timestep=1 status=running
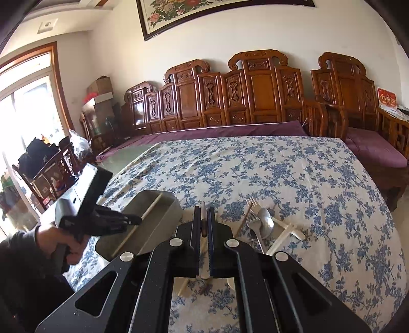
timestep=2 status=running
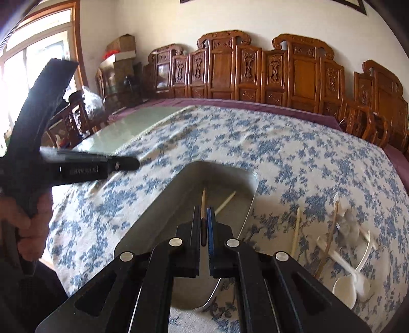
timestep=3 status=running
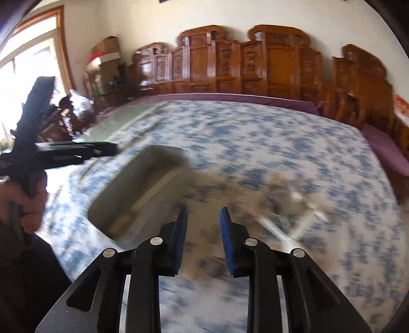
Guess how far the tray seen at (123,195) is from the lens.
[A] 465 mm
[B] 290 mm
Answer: B
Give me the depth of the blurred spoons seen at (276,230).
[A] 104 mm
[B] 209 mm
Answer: B
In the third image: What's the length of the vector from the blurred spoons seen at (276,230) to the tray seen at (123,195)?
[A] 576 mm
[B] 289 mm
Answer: B
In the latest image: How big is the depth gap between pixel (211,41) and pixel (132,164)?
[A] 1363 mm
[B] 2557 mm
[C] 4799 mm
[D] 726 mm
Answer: D
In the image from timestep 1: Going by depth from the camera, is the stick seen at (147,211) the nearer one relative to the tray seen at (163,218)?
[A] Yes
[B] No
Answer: B
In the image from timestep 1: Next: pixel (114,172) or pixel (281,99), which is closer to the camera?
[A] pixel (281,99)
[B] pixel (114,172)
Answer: B
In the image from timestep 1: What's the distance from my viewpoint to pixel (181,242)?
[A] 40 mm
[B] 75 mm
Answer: B
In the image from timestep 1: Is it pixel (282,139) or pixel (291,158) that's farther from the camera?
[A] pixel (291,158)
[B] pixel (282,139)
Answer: B
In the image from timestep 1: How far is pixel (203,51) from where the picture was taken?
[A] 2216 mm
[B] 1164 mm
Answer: B
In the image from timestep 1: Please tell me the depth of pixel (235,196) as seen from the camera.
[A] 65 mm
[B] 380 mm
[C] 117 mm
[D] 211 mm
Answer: B
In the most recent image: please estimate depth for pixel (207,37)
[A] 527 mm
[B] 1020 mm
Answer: B
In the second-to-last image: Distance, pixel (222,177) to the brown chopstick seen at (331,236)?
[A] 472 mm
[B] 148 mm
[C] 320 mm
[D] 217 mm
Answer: D
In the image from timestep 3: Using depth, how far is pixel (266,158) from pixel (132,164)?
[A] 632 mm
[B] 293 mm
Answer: B
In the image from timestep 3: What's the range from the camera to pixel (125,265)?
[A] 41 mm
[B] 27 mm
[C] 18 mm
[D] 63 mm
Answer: D
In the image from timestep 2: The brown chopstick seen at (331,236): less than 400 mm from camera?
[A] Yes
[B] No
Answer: A
